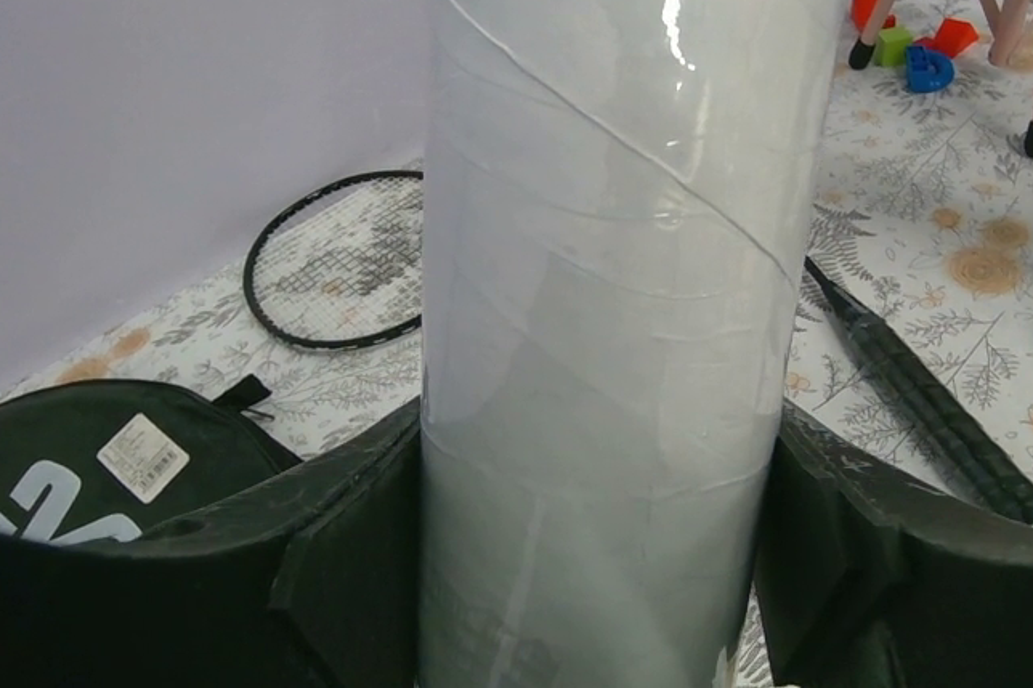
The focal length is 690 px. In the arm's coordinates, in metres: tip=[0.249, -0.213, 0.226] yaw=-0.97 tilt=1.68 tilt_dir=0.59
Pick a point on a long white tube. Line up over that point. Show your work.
Long white tube: at (637, 37)
Going straight down, the gripper lands at: (604, 403)
Offset right in the image ≈ 0.019 m
Offset up in the image ≈ -0.016 m, after correcting for the viewing angle (in raw pixels, the point is above the landing spot)
Image right, in the arm's axes = (cos(yaw), sin(yaw)) = (cos(-0.97), sin(-0.97)) = (0.565, -0.825)
Image up, in the arm's axes = (-sin(yaw), cos(yaw)) = (0.825, 0.565)
Move = offset right × image right + offset up × image up = 0.019 × (0.565, -0.825) + (-0.016) × (0.825, 0.565) = (-0.002, -0.025) m
Target = tip + move = (0.249, -0.213) + (-0.002, -0.025) = (0.247, -0.238) m
Length of the move = √((-0.002)² + (-0.025)²) = 0.025 m
Lined up before the move (within 0.02 m)? 0.025 ≥ 0.02, so no
